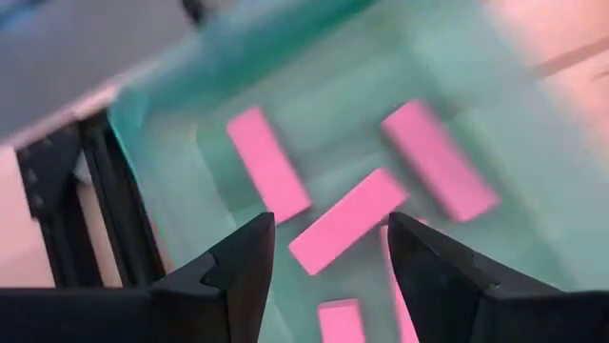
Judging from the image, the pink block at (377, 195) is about 7.9 cm long.
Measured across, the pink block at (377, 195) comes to 2.5 cm.
